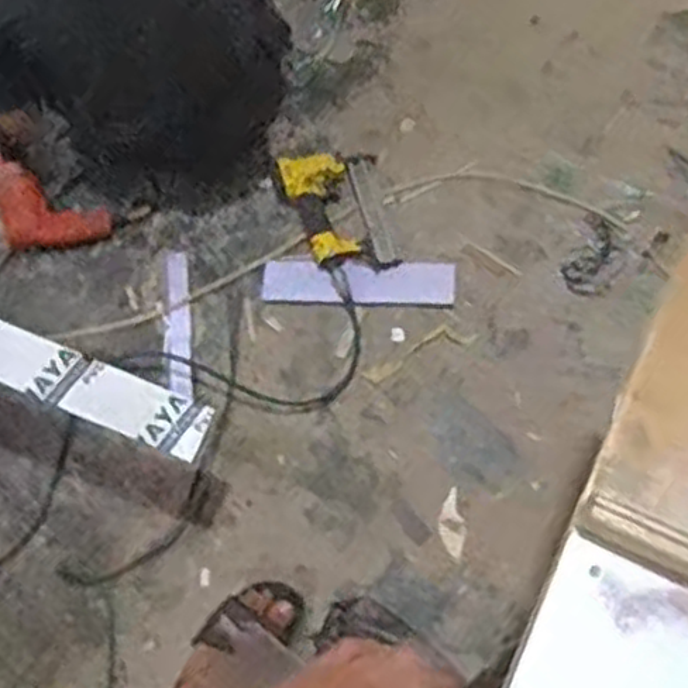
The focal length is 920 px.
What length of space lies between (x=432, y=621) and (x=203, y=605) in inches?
13.09

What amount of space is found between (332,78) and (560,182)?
1.413 feet

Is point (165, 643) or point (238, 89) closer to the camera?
point (165, 643)

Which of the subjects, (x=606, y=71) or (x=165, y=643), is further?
(x=606, y=71)

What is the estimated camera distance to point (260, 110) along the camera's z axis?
1553 millimetres

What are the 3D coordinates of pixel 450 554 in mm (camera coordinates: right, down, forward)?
(156, 307, 1372)

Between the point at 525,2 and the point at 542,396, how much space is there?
0.716 m

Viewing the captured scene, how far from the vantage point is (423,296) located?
1.449 metres

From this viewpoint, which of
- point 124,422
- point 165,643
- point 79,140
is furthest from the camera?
point 79,140

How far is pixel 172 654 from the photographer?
1363mm

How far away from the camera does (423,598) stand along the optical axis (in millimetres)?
1366

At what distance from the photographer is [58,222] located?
1.525 meters

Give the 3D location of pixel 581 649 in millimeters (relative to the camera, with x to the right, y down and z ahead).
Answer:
(145, 185, 574)

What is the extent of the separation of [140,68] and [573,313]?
79.7 centimetres

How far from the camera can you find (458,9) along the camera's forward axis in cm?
161.8

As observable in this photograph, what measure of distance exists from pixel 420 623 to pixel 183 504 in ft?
1.278

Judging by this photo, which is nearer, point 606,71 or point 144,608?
point 144,608

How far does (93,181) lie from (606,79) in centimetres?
87.9

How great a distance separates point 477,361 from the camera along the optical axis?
142.6cm

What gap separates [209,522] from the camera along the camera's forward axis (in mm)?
1408

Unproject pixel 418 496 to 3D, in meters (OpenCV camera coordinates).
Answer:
(0.111, 0.228, 1.401)

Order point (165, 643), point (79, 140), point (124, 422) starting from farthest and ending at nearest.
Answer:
point (79, 140) > point (165, 643) > point (124, 422)

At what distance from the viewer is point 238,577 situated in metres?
1.394
